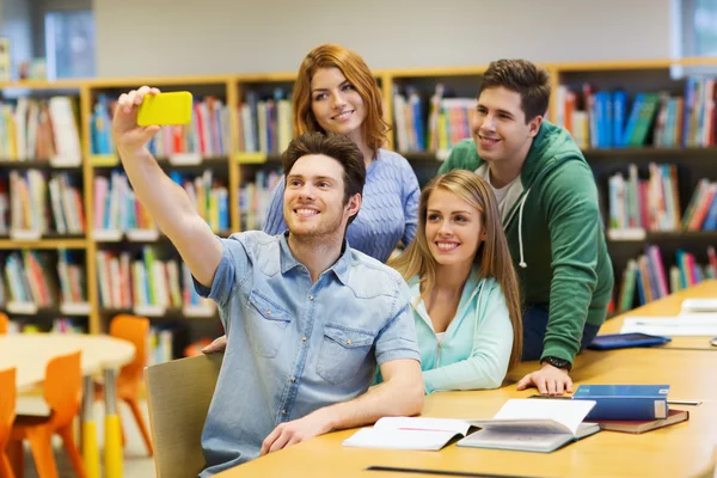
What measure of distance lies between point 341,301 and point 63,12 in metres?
5.35

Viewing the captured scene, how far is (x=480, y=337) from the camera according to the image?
2.78 meters

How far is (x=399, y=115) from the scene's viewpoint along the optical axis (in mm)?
5879

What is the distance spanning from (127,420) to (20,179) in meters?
1.66

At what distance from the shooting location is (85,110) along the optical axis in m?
6.32

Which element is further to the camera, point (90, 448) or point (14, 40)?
point (14, 40)

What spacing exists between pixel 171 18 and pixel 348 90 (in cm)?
375

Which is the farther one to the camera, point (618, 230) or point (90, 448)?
point (618, 230)

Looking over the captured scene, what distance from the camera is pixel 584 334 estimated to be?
323cm

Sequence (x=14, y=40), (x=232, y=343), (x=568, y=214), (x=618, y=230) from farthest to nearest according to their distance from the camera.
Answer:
(x=14, y=40) → (x=618, y=230) → (x=568, y=214) → (x=232, y=343)

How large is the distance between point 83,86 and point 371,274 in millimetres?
4286

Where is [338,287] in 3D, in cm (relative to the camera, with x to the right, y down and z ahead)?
(-5, 11, 241)

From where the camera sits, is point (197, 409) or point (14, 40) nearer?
point (197, 409)

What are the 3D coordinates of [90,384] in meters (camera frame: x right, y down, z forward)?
(-1.13, 0.61, 4.42)

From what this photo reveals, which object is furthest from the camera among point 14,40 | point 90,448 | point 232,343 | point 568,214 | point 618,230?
point 14,40

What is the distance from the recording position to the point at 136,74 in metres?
6.56

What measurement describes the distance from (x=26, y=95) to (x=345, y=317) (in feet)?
16.8

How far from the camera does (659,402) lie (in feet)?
7.23

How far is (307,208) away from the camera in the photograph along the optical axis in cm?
239

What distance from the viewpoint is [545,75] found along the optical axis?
304 centimetres

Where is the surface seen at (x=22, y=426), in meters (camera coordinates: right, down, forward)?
(-1.35, 0.75, 4.21)

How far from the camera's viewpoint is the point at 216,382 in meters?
2.46

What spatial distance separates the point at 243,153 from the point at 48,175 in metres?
1.41
